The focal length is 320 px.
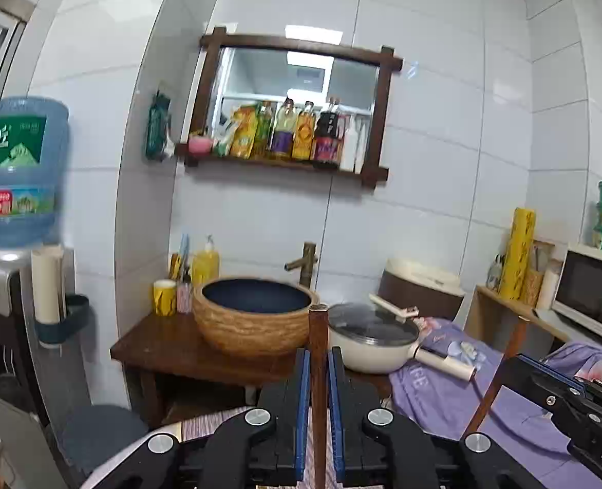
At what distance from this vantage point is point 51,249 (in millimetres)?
589

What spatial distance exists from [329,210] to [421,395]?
2.339ft

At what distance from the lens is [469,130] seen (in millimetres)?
1113

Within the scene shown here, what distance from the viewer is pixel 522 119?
3.601 ft

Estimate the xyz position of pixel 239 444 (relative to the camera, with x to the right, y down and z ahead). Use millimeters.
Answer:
(-16, 48, 65)

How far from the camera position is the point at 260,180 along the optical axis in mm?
1139

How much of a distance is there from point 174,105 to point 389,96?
791 millimetres

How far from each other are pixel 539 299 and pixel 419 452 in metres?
1.19

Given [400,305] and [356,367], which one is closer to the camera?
[356,367]

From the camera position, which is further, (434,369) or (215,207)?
(215,207)

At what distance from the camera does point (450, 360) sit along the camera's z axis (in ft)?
2.36

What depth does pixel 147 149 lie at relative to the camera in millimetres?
835

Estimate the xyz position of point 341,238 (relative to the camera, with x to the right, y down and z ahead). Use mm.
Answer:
(152, -23, 1173)

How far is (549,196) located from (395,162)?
681 mm

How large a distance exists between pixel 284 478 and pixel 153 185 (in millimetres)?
1047

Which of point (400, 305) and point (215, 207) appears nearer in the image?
point (400, 305)

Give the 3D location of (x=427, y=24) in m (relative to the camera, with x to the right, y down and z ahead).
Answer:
(0.517, -0.973, 1.040)

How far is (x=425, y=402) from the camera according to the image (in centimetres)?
72.1

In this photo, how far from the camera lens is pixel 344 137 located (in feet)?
3.40

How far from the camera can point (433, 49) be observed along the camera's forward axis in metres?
1.06

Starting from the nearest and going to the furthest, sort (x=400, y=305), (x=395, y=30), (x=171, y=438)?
1. (x=171, y=438)
2. (x=400, y=305)
3. (x=395, y=30)

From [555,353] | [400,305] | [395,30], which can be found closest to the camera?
[555,353]

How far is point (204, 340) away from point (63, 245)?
1.744 ft
